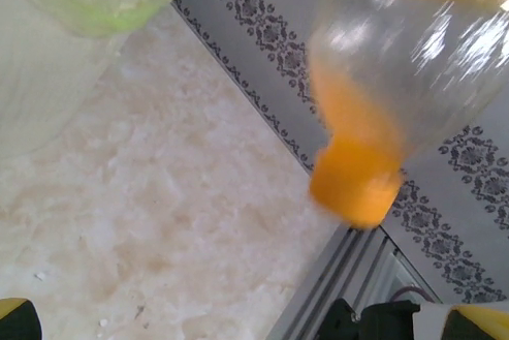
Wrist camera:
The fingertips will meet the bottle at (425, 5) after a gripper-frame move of 0.049 m right, 0.065 m up and 0.047 m forward.
